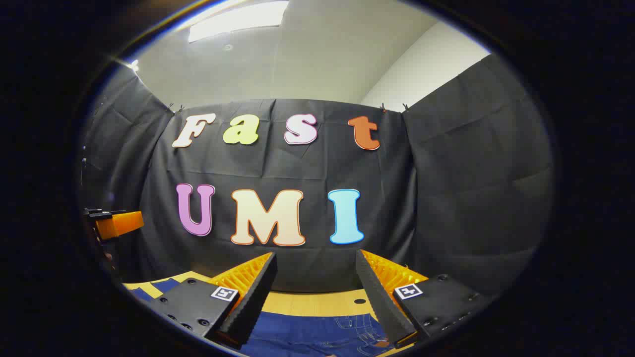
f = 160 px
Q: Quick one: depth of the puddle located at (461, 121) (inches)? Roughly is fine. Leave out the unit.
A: puddle not found
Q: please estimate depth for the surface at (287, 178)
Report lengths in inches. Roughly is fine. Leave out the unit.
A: 29
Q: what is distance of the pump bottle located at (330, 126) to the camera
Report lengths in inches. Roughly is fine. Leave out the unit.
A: no pump bottle in view
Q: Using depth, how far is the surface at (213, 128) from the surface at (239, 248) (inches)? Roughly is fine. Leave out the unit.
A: 28
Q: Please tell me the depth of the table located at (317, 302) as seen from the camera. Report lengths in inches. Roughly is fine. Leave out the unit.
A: 22
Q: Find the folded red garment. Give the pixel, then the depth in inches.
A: not visible
